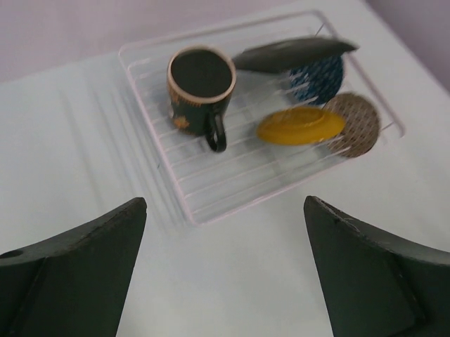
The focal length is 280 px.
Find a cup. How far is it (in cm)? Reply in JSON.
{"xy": [200, 71], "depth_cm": 41.2}
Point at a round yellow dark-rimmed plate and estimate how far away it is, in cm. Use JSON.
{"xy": [300, 126], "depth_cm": 44.6}
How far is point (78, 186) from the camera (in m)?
0.444
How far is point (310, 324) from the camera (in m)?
0.434
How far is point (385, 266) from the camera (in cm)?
7.1
